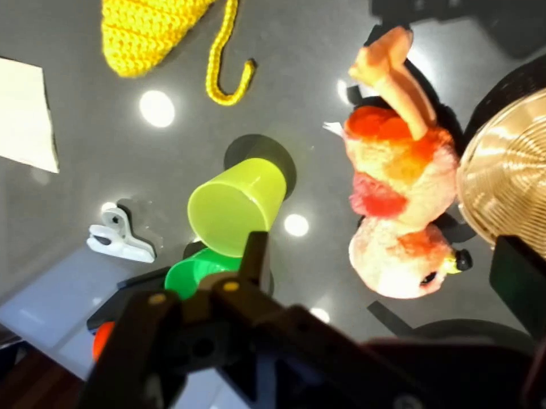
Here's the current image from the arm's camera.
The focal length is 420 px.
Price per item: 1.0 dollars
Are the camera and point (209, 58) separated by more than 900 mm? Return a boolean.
False

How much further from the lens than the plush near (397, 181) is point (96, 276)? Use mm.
Along the viewing axis, point (96, 276) lies beyond the plush near (397, 181) by 288 mm.

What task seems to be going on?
A gripper seems to be handling or sorting small objects on a grey surface.

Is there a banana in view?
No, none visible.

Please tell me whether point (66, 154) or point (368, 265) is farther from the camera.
Between point (66, 154) and point (368, 265), the greater distance from the camera belongs to point (66, 154).

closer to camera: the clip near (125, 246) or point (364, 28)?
The clip near (125, 246) and point (364, 28) differ in depth, and the closer of them is point (364, 28).

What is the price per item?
1.0 dollars

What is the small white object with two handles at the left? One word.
Clip

